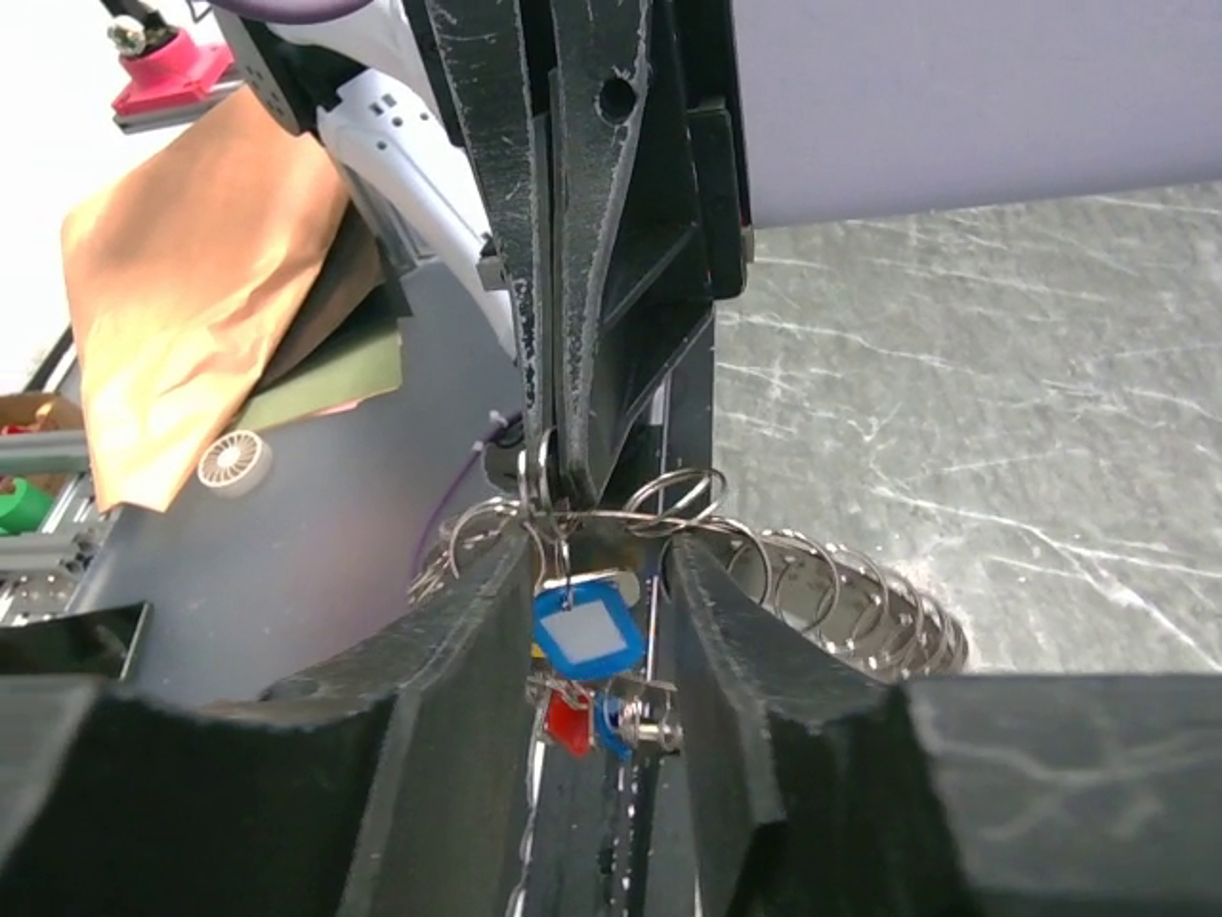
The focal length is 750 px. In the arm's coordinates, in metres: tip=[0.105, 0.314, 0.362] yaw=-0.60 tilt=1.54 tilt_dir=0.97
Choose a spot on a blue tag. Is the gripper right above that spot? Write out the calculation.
Blue tag: pixel (592, 640)
Where the gripper would land: (740, 863)
Gap right in the picture ≈ -0.006 m
Gap up in the picture ≈ -0.009 m (measured in the arm's xy plane; from this camera angle, the point appears above the landing spot)
Picture right, in the arm's axes = (cos(yaw), sin(yaw)) = (cos(-0.60), sin(-0.60)) = (0.825, -0.565)
Picture up, in the arm's axes = (-sin(yaw), cos(yaw)) = (0.565, 0.825)
Move = gap right × picture right + gap up × picture up = -0.006 × (0.825, -0.565) + (-0.009) × (0.565, 0.825) = (-0.010, -0.004) m
Goal = tip + move = (0.105, 0.314) + (-0.010, -0.004) = (0.095, 0.310) m
Length of the move = √((-0.010)² + (-0.004)²) = 0.011 m
Lined up (within 0.02 m)? 0.011 < 0.02, so yes
